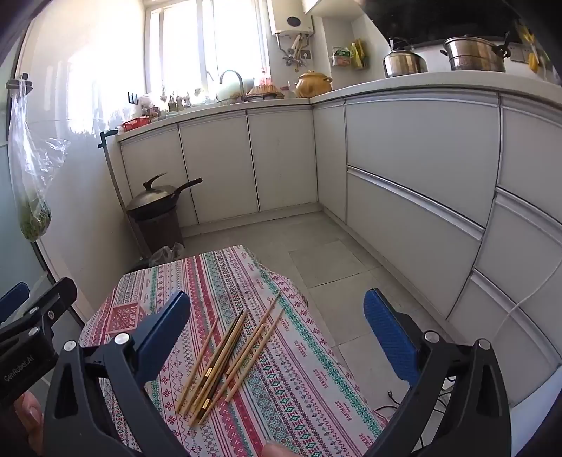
**Need depth of the spot at pixel (299, 189) from the camera. In meters, please.**
1.39 metres

**Which is closest to the camera between the spot at pixel (236, 52) and the spot at pixel (262, 392)?**
the spot at pixel (262, 392)

**what is distance of the spot at pixel (201, 59) to the camera
In meters, please.**
1.35 metres

**Quick one: depth of the spot at pixel (364, 81), in meters?**
1.27 metres

**How much larger is the depth of the spot at pixel (215, 245) than that of the spot at pixel (431, 121), in meters?**
0.83 metres

**The spot at pixel (215, 245) and the spot at pixel (201, 59): distance, in meters?**
1.60 metres

